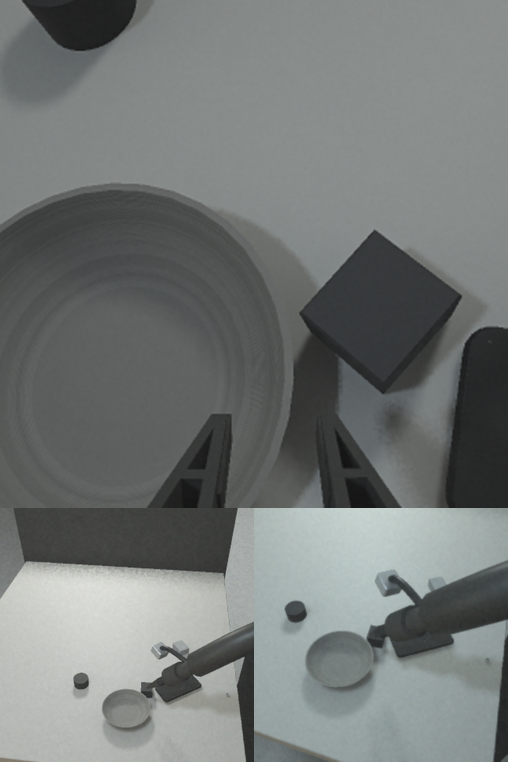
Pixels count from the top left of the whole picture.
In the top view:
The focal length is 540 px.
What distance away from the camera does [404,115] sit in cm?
23.9

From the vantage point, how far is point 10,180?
0.902ft

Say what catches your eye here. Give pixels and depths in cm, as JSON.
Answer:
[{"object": "bowl", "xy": [89, 382], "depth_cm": 22.5}, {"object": "block", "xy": [380, 311], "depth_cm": 17.9}]

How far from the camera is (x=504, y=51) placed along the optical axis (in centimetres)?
23.8

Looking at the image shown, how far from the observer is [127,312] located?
0.23 m

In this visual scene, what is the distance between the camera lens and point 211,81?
268 millimetres

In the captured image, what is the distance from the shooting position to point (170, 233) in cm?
22.4

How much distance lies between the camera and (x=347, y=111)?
24.6 centimetres

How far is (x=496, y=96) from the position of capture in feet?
0.76
